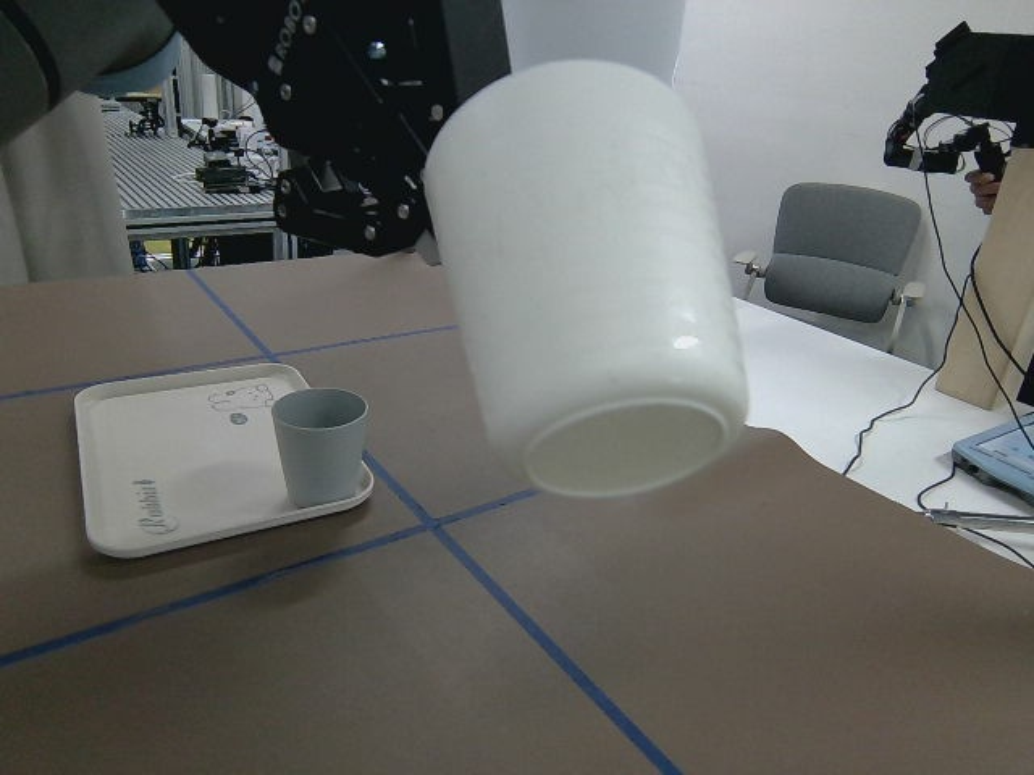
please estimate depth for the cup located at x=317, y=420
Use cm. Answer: The depth is 64.1 cm.
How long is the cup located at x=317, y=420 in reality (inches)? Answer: About 3.7 in, I think.
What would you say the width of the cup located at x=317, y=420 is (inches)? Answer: 2.6 in or so.
